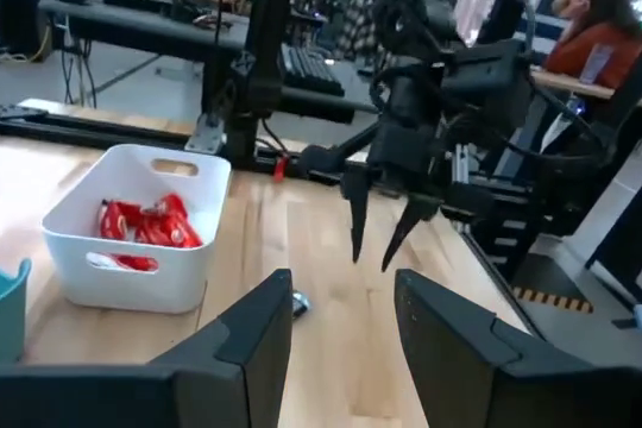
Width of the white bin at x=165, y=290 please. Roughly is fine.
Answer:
7 inches.
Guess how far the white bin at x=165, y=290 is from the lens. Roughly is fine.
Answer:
13 inches.
